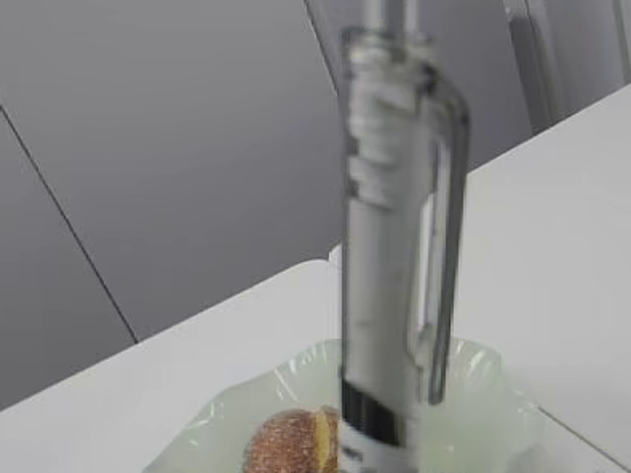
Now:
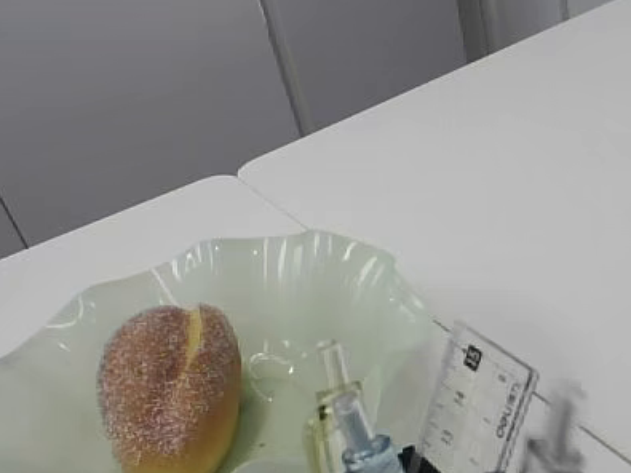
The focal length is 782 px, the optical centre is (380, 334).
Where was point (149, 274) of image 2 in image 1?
[272, 374]
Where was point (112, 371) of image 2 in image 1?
out of view
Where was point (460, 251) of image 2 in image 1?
[555, 334]
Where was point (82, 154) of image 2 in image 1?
[177, 237]
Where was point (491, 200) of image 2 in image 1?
[579, 279]
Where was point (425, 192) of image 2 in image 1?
[513, 272]
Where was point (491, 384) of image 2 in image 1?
out of view
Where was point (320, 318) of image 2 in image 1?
[430, 411]
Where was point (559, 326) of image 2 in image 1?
out of view
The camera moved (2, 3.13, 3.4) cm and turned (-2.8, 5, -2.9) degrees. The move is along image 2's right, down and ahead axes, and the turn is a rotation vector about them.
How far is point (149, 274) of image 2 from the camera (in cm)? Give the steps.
In image 1: (272, 374)
Lens distortion: small
Corrected for the turn = (272, 374) rotated by (2.8, -5, 2.9) degrees = (201, 329)
Disparity in y = 329 − 274 = 55 px
Pixels from centre = 329 − 334 = -5 px
Depth = (focal length × move down − pixels from centre × move ahead) / disparity = (782 × 3.13 − (-5) × 3.4) / 55 = (2447.66 − (-17)) / 55 = 2464.66 / 55 = 44.8 cm
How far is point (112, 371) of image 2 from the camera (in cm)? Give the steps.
In image 1: out of view, so can't triangulate
Depth by eye ≈ 34.6 cm
